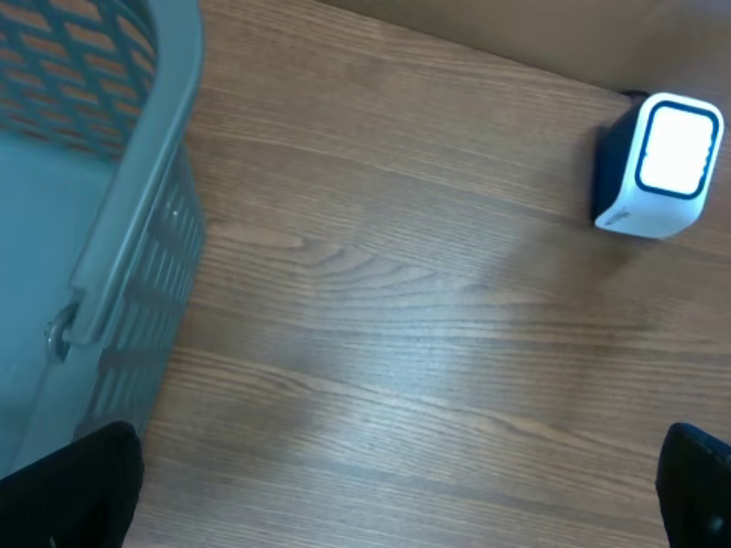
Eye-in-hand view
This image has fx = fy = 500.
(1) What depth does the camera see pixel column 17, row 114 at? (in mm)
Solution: 392mm
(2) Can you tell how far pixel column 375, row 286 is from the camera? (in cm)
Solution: 47.4cm
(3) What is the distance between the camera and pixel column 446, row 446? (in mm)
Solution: 455mm
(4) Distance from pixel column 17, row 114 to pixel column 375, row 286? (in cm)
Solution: 31.9cm
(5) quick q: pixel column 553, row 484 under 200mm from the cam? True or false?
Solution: false
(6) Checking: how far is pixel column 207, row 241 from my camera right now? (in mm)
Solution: 466mm
